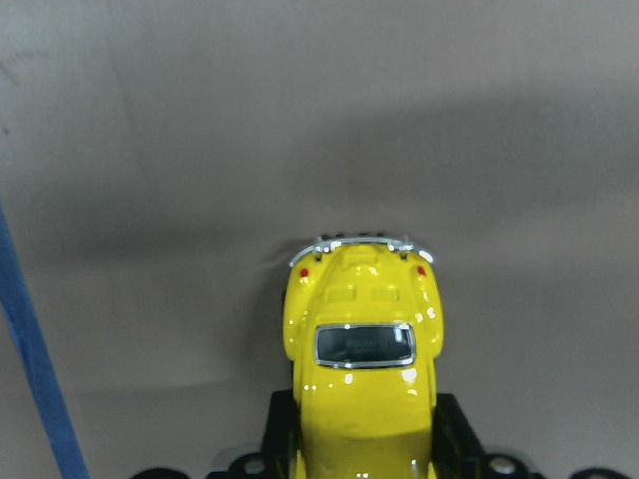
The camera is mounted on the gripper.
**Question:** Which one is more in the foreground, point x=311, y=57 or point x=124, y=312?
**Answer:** Point x=311, y=57

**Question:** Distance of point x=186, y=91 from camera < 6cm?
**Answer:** No

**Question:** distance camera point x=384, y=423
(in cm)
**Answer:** 12.7cm

